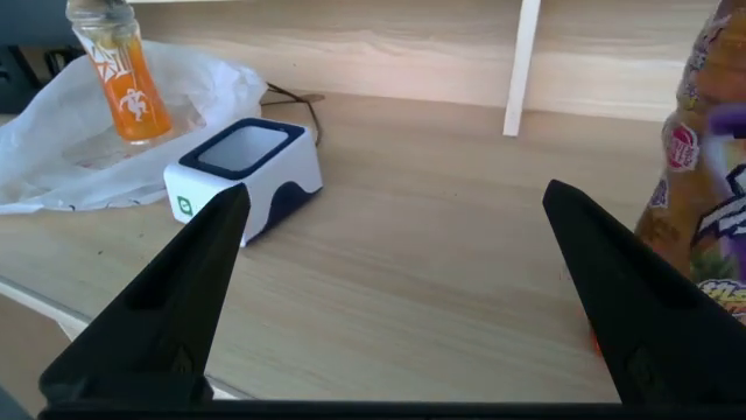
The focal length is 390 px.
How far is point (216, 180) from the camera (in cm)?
31.7
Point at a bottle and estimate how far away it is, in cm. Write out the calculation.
Position in the image: (97, 36)
Endpoints: (98, 75), (144, 55)
Size in the image = sqrt((144 - 98)^2 + (75 - 55)^2) = 50 px
Real size ≈ 5.9 cm
Distance = focal length * real size / size in the image = 390 * 5.9 / 50 = 46.0 cm
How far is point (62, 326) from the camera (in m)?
0.29
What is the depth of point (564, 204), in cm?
10.9
